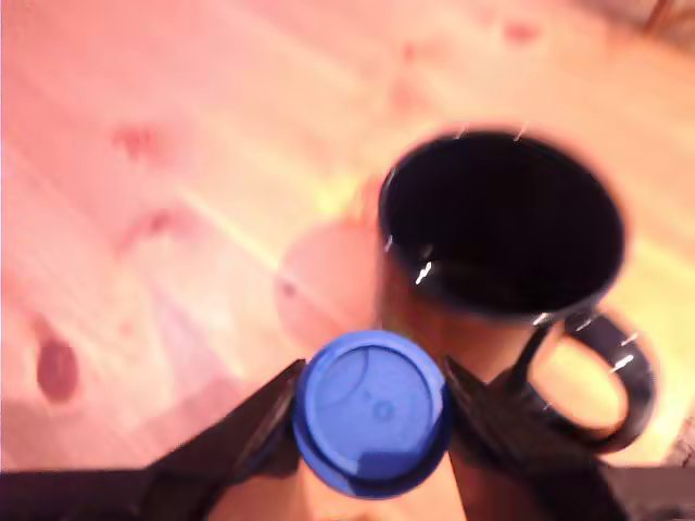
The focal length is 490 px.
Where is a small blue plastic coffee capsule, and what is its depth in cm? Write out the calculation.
Pixel: (371, 418)
Opposite edges: (371, 330), (371, 498)
Span in the image = 498 - 330 = 168 px
Real span ≈ 3.5 cm
Depth = focal length × real span / span in the image = 490 × 3.5 / 168 = 10.2 cm
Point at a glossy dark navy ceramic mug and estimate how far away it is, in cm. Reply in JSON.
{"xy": [502, 217], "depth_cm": 21.6}
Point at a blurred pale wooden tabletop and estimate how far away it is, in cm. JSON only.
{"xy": [163, 163], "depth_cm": 30.4}
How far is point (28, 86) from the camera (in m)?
0.340
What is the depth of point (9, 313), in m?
0.251
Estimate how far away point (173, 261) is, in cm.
26.7
